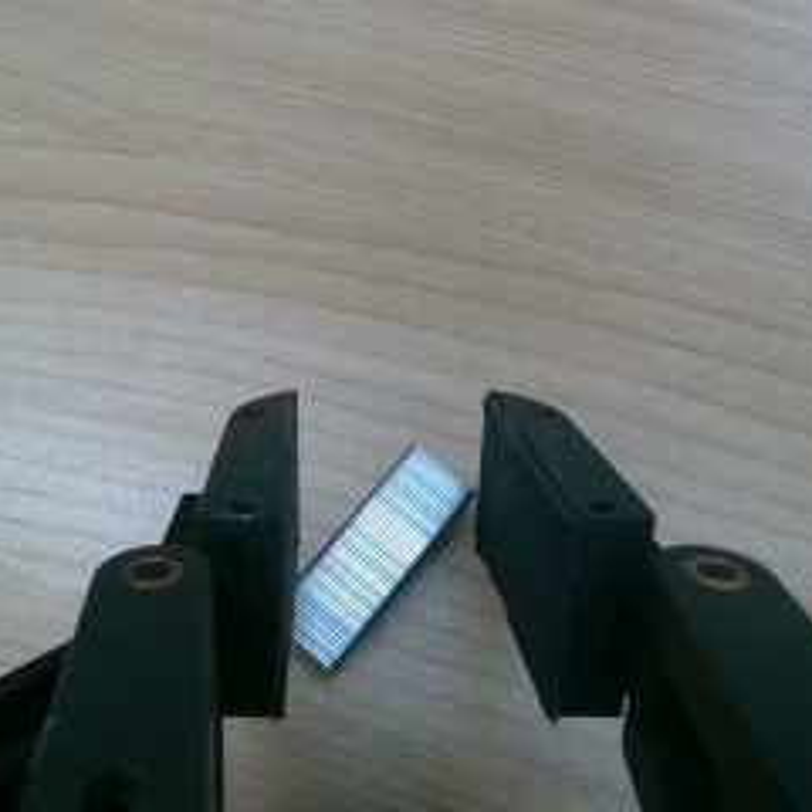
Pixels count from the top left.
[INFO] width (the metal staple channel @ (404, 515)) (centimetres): 1.1
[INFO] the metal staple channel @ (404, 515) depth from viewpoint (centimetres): 11.2
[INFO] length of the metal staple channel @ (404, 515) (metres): 0.033
